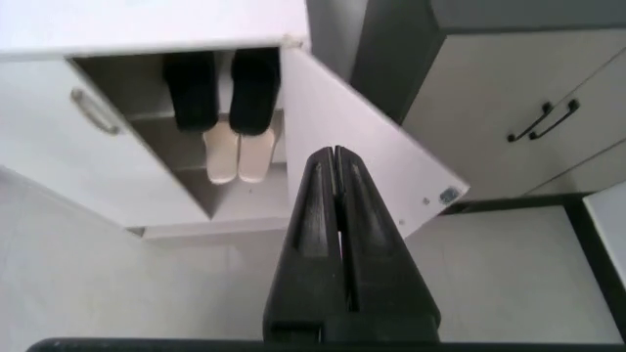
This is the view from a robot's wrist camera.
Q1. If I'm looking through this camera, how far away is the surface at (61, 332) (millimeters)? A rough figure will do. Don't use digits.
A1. One thousand three millimetres

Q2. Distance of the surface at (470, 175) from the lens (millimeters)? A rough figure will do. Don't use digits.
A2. Eight hundred thirty-nine millimetres

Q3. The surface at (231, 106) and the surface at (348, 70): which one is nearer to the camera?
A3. The surface at (231, 106)

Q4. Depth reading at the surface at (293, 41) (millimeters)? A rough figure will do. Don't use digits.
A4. Three hundred ninety-two millimetres

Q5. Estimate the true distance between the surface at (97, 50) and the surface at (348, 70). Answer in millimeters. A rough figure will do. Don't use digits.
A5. Six hundred forty-eight millimetres

